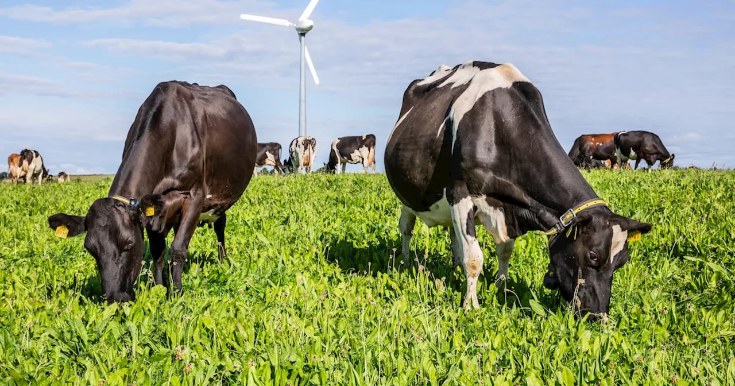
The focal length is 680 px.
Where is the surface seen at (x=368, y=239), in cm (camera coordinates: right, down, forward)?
(1, 65, 955)

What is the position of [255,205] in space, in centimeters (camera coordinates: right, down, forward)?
(-204, 24, 1238)

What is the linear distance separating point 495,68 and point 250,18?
26.9 m

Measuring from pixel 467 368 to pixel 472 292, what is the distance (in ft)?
6.48

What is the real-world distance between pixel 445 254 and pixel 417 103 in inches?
78.6

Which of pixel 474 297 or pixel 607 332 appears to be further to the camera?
pixel 474 297

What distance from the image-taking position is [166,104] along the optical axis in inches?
292

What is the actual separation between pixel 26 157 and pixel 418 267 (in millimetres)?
35852

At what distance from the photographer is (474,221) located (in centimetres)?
630

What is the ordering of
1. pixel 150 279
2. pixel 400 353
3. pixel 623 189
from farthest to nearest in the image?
1. pixel 623 189
2. pixel 150 279
3. pixel 400 353

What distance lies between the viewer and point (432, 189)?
280 inches

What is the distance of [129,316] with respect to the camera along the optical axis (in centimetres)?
555

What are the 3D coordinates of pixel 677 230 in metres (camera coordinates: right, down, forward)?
(3.95, 0.48, 8.63)

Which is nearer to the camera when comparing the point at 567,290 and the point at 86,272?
the point at 567,290

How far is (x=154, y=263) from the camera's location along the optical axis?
25.4ft

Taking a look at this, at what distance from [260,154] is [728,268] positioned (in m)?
39.0

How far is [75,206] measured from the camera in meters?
13.8

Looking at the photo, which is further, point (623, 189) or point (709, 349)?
point (623, 189)

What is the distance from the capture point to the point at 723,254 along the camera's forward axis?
7680 millimetres

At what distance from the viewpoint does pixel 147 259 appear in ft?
29.3

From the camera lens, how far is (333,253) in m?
8.78

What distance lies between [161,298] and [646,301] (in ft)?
15.1

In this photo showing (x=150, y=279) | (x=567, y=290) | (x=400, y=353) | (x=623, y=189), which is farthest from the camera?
(x=623, y=189)
